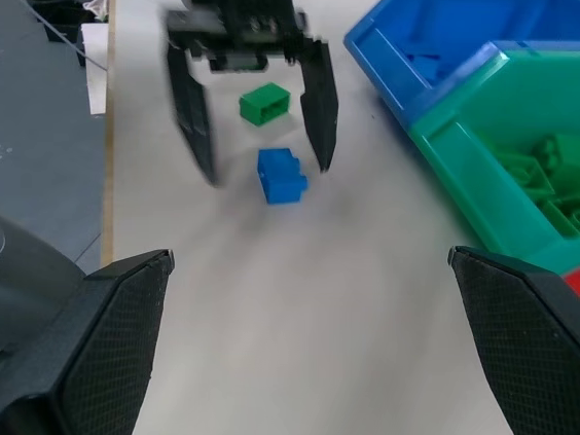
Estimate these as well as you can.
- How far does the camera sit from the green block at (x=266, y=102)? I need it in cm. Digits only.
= 27.9
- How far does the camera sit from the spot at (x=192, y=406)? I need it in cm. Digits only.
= 15.7
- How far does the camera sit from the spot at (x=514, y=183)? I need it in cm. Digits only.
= 20.0
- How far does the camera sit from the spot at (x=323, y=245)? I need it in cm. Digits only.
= 21.9
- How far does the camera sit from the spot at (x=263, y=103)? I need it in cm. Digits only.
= 27.7
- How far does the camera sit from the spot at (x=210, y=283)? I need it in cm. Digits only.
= 19.7
